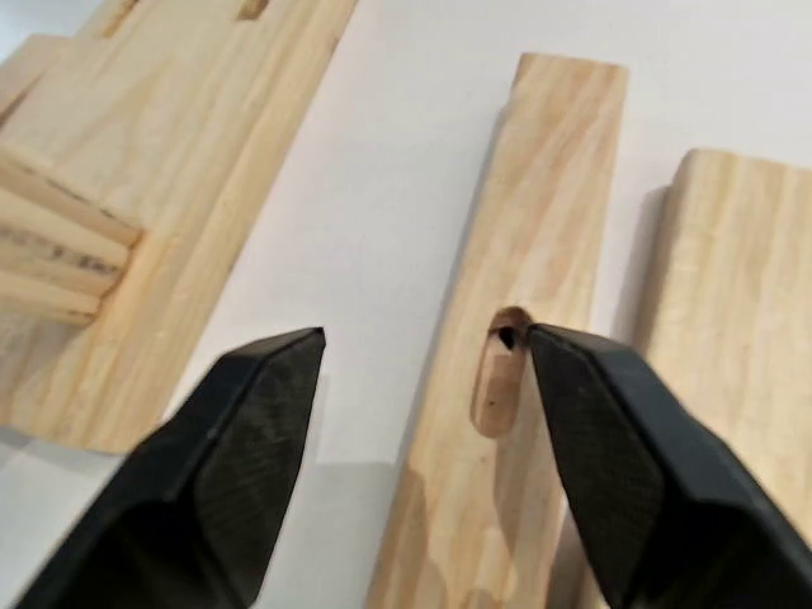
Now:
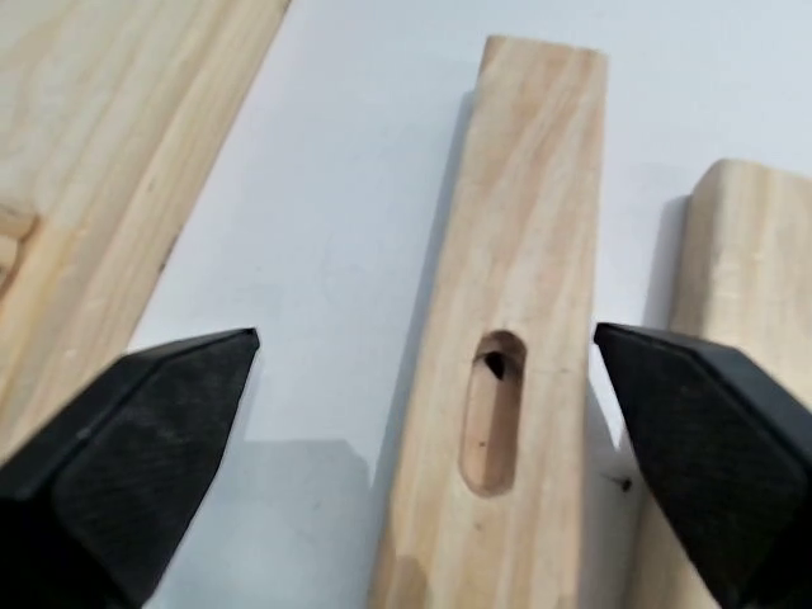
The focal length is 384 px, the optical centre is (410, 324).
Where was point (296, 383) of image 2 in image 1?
[336, 365]
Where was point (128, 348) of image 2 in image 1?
[204, 333]
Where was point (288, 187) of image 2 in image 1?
[331, 201]
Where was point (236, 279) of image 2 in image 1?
[288, 279]
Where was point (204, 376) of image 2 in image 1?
on the gripper
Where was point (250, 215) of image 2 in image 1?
[299, 225]
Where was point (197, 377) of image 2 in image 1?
on the gripper
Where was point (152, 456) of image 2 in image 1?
on the gripper
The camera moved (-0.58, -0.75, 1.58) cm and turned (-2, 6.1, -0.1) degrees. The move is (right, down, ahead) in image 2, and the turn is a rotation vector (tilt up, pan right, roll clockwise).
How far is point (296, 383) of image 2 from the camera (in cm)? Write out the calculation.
In image 1: (336, 365)
Lens distortion: small
With the camera's turn undone = (336, 365) rotated by (2, -6.1, 0.1) degrees = (293, 352)
Parallax in y = 352 - 383 = -31 px
Pixels from centre = 352 - 324 = 28 px
Depth = (focal length · move down - pixels from centre · move ahead) / parallax = (384 · (-0.75) - 28 · 1.58) / (-31) = (-288 - 44.24) / (-31) = -332.24 / (-31) = 10.7 cm
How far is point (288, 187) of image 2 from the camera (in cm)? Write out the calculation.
In image 1: (331, 201)
Lens distortion: small
With the camera's turn undone = (331, 201) rotated by (2, -6.1, 0.1) degrees = (286, 182)
Parallax in y = 182 - 187 = -5 px, too small to triangulate
Depth by eye ≈ 13.2 cm
